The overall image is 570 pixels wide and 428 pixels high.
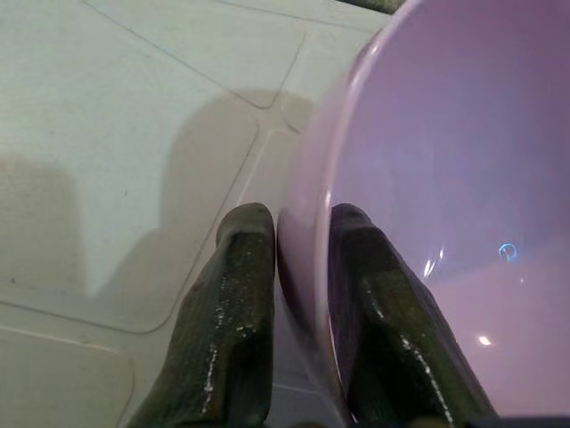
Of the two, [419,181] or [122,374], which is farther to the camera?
[419,181]

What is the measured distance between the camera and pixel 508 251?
0.476 feet

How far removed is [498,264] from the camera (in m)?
0.145

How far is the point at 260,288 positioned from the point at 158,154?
70 millimetres

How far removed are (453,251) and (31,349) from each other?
139 millimetres

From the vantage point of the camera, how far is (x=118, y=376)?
8.7cm

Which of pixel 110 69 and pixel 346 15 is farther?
pixel 346 15

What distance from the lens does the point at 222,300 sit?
6.1 centimetres

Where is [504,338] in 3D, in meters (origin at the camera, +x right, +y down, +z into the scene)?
(0.086, 0.051, 0.139)

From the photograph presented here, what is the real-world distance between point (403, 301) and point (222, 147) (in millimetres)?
84

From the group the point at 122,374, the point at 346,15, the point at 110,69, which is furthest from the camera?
the point at 346,15

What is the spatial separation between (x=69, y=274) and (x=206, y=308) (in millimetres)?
54

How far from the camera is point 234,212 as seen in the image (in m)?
0.081

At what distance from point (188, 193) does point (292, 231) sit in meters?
0.048

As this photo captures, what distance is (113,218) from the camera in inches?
4.08

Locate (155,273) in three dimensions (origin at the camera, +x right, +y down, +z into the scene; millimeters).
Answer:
(-36, 18, 101)

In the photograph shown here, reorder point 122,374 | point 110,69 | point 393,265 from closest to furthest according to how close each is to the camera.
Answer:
point 393,265 < point 122,374 < point 110,69

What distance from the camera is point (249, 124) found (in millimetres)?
132

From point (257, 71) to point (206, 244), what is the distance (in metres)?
0.077

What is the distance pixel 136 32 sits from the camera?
5.11 inches

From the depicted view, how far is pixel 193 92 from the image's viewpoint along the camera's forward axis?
0.421 feet

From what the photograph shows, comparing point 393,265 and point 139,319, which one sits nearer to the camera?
point 393,265

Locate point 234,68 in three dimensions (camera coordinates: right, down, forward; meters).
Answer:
(-0.020, -0.055, 0.141)
